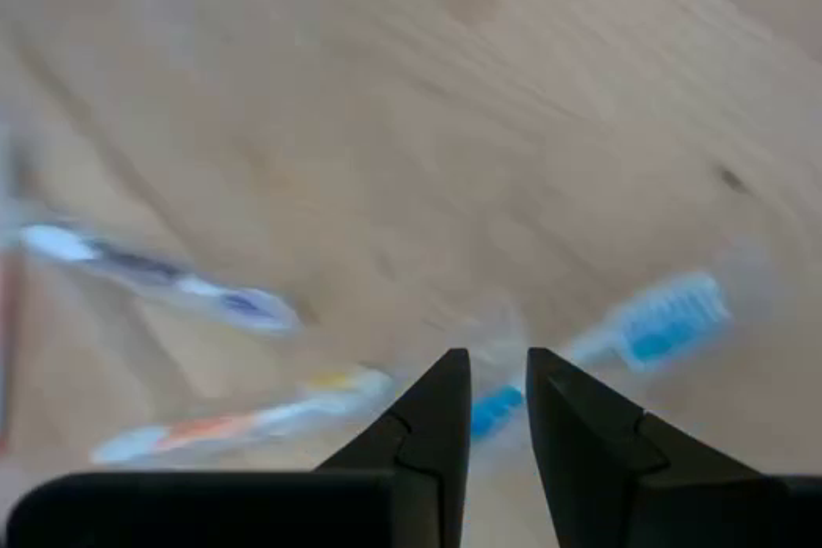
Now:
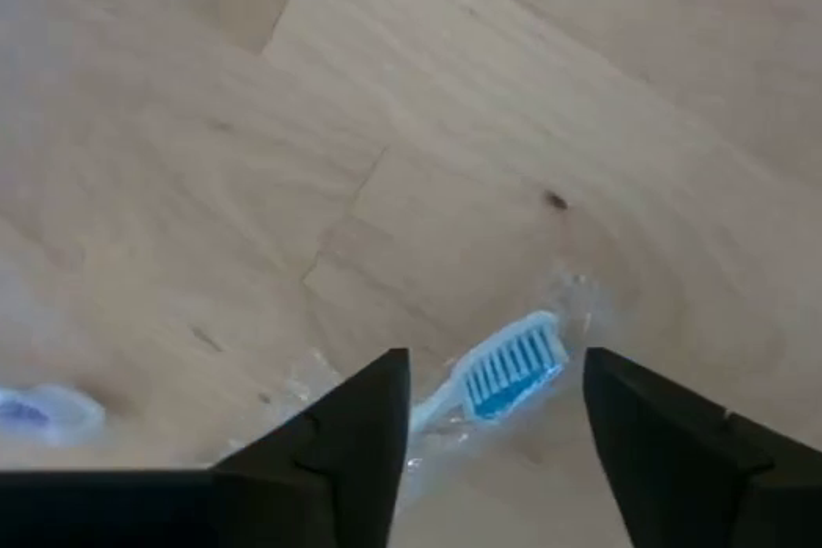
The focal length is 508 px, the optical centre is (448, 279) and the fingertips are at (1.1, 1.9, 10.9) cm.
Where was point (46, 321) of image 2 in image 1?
[253, 233]
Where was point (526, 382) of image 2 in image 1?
[684, 330]
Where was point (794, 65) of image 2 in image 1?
out of view
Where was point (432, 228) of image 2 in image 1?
[607, 190]
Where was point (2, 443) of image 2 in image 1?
[218, 328]
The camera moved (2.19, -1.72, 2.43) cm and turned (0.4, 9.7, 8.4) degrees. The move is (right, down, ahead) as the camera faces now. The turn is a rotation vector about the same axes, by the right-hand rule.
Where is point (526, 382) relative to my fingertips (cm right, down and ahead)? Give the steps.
Match in image 1: (684, 330)
Lens distortion: small
Corrected for the turn = (684, 330) rotated by (-0.4, -9.7, -8.4) degrees = (591, 303)
Parallax in y = 303 − 382 = -79 px
Pixels from centre = 303 − 279 = 24 px
Depth = (focal length × move down − pixels from centre × move ahead) / parallax = (508 × (-1.72) − 24 × 2.43) / (-79) = (-873.76 − 58.32) / (-79) = -932.08 / (-79) = 11.8 cm
Right of the camera = (x − centre x) × depth / focal length = (526 − 448) × 11.8 / 508 = 1.8 cm
Down from the camera = (y − centre y) × depth / focal length = (382 − 279) × 11.8 / 508 = 2.4 cm
Offset = (right, down, depth) − fingertips = (1.8, 2.4, 11.8) − (1.1, 1.9, 10.9) = (0.7, 0.5, 0.9) cm
Between the fingers? maybe
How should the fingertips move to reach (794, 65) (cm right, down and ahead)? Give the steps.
Match in image 1: out of view, so can't triangulate
Estimated depth ≈ 11.2 cm
Right of the camera = (x − centre x) × depth / focal length = (794 − 448) × 11.2 / 508 = 7.6 cm
Down from the camera = (y − centre y) × depth / focal length = (65 − 279) × 11.2 / 508 = -4.7 cm
Offset = (right, down, depth) − fingertips = (7.6, -4.7, 11.2) − (1.1, 1.9, 10.9) = (6.5, -6.6, 0.3) cm
Between the fingers? no
